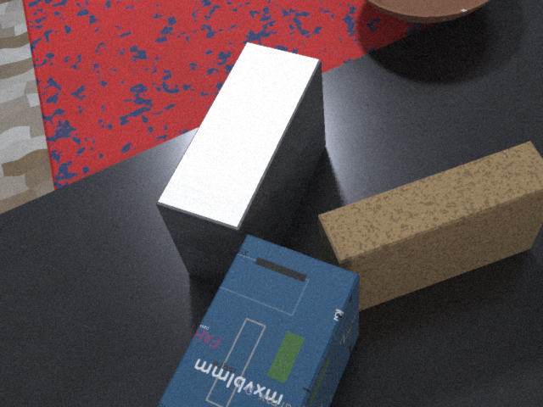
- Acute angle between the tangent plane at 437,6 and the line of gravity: 90 degrees
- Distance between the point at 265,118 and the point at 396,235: 7 cm
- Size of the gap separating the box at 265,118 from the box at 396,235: 2 cm
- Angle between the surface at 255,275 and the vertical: 90 degrees
